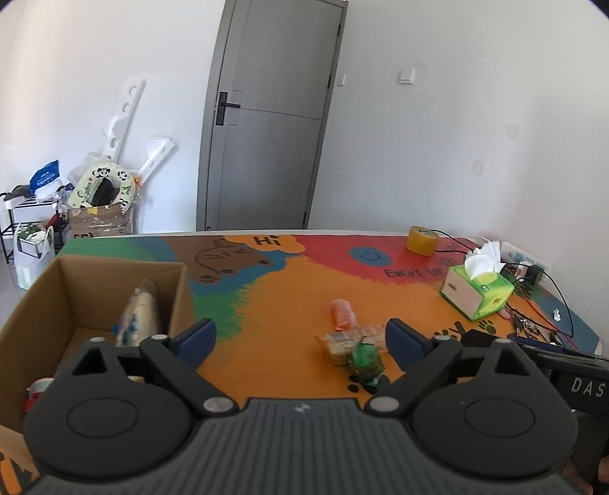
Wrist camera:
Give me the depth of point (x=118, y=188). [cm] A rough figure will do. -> 131
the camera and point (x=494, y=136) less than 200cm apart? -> Yep
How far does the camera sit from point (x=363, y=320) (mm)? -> 388
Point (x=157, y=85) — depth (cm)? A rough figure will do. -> 136
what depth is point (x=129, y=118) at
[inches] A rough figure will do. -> 53
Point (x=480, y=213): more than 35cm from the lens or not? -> Yep
